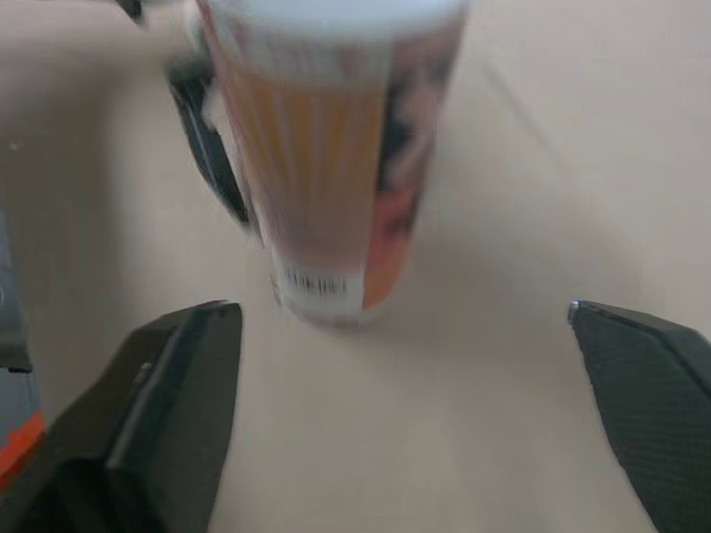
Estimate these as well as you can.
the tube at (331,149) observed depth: 4 in
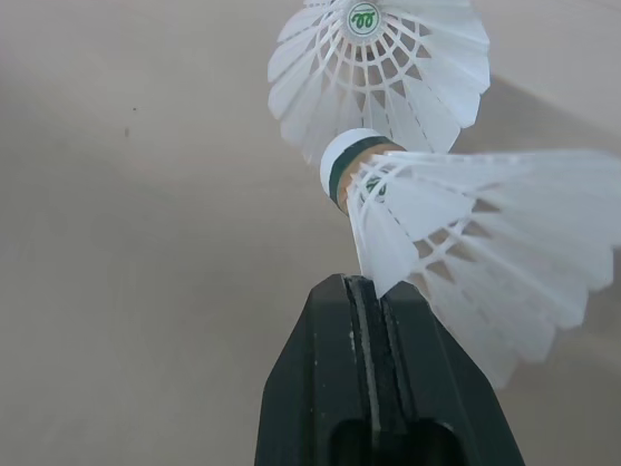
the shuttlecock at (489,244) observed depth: 4 in
